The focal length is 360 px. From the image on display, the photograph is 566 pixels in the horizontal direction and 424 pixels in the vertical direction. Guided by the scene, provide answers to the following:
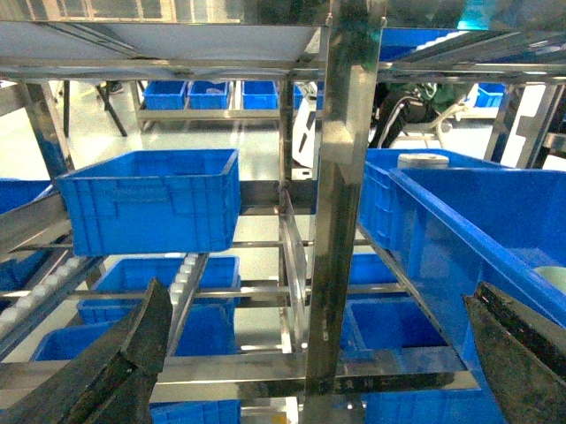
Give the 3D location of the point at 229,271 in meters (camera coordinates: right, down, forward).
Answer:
(-0.215, 0.177, 1.256)

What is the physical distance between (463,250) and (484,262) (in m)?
0.05

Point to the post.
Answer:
[340,195]

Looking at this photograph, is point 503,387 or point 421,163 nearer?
point 503,387

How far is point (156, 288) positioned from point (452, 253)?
0.43m

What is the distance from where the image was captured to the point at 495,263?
34.6 centimetres

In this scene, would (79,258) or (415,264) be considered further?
(79,258)

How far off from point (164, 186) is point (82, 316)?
0.52 metres

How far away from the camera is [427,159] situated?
0.99 m

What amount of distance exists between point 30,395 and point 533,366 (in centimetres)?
9.9

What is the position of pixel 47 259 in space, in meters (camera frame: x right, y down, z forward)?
(-0.762, 0.120, 1.122)

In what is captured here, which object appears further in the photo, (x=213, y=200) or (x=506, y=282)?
(x=213, y=200)

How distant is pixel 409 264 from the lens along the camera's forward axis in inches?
23.58

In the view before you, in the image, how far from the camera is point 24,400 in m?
0.07

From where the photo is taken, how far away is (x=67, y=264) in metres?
0.72

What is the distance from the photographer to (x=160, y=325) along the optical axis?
3.65 inches

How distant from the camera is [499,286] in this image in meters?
0.35

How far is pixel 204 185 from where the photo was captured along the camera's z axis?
27.07 inches
